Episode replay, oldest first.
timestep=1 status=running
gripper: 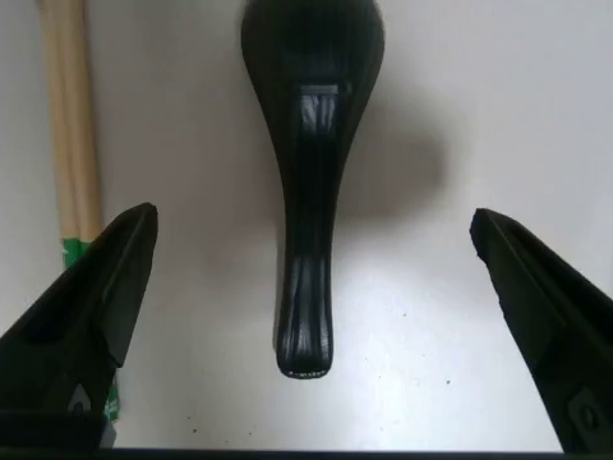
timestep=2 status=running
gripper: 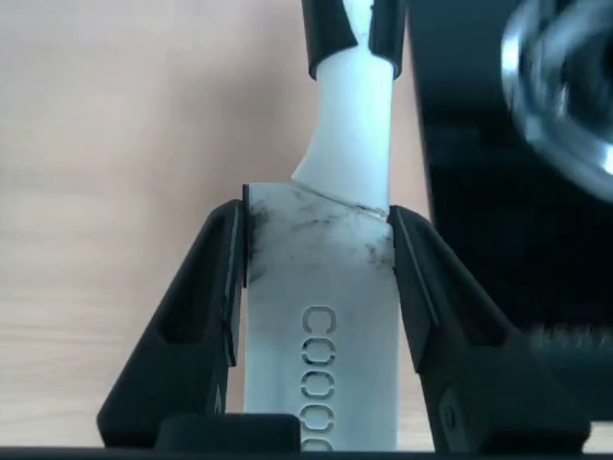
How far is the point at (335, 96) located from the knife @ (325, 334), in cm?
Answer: ~7.4 centimeters.
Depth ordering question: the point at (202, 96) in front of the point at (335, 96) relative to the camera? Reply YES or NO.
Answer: NO.
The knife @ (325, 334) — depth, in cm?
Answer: ~12.3 centimeters.
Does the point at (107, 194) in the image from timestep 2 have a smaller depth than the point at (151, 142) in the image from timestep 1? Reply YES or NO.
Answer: NO.
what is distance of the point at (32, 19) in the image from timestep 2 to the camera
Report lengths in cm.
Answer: ~41.5 centimeters.
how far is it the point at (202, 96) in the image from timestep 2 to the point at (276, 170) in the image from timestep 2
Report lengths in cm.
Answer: ~10.6 centimeters.
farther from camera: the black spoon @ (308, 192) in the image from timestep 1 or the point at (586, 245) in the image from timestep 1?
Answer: The point at (586, 245) in the image from timestep 1.
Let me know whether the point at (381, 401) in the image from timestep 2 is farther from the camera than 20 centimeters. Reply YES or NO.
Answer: NO.
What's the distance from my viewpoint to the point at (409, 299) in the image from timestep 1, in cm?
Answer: ~18.5 centimeters.
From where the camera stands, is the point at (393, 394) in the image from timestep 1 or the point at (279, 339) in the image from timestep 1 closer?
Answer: The point at (279, 339) in the image from timestep 1.
